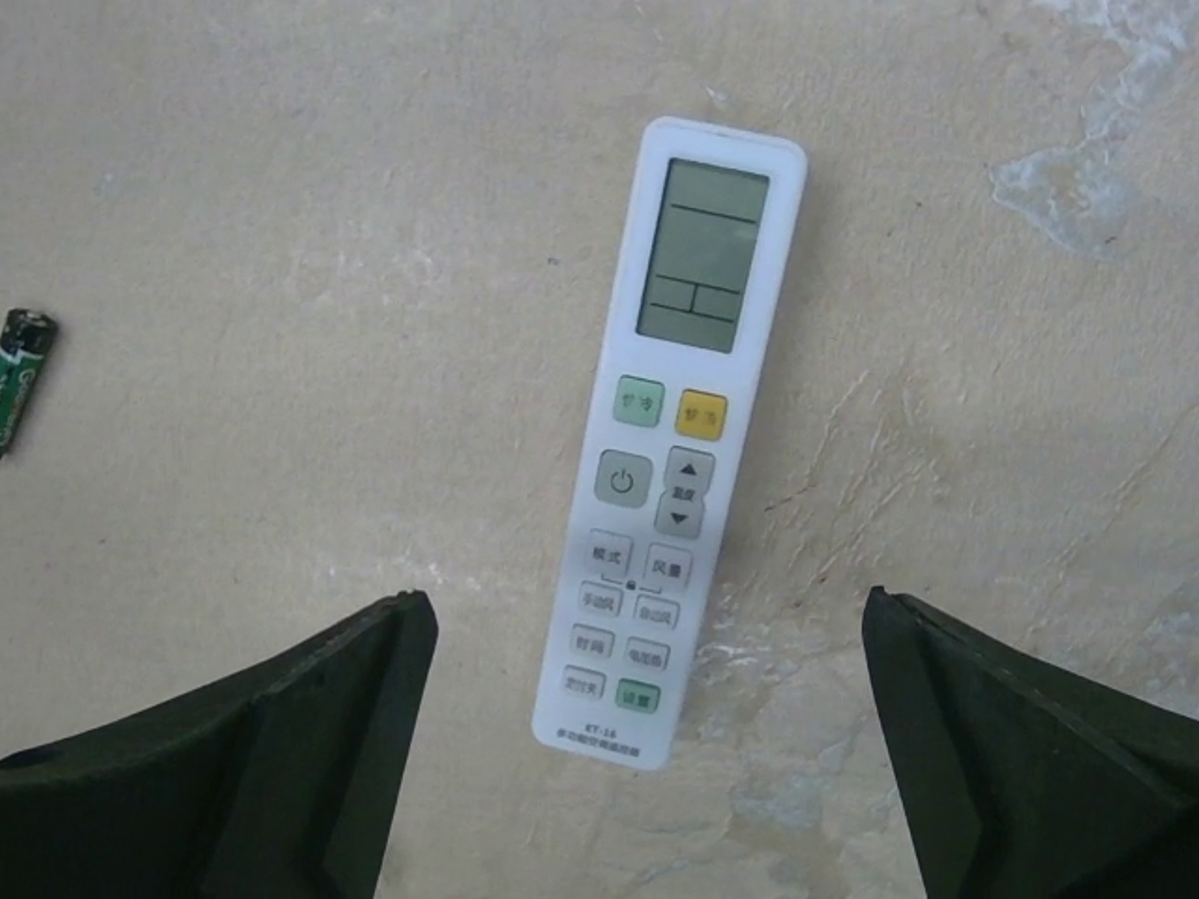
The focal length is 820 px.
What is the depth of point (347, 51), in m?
0.190
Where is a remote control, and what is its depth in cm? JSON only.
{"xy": [716, 182], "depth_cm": 16.9}
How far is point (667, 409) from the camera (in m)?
0.179
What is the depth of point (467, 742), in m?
0.224
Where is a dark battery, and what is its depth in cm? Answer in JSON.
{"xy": [27, 338], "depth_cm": 20.6}
